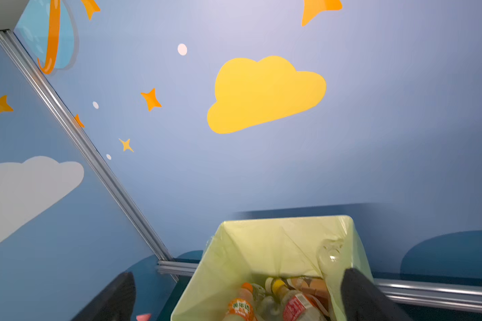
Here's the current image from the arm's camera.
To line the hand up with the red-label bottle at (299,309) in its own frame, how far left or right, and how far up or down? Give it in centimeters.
The in-plane displacement from the gripper axis to the red-label bottle at (299,309) amounts to 12.8 centimeters to the right and 34.0 centimeters down.
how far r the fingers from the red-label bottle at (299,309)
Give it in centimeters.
Distance from the claw tips to the red-label bottle at (299,309) is estimated at 41.0 centimeters.
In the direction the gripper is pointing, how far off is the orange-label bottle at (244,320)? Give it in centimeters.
In the gripper's forward direction, the gap from the tips to the orange-label bottle at (244,320) measures 18.7 centimeters.
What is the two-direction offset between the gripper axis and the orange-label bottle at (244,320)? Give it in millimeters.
The alignment correction needed for the orange-label bottle at (244,320) in the end effector's frame is 29 millimeters to the right and 365 millimeters down.
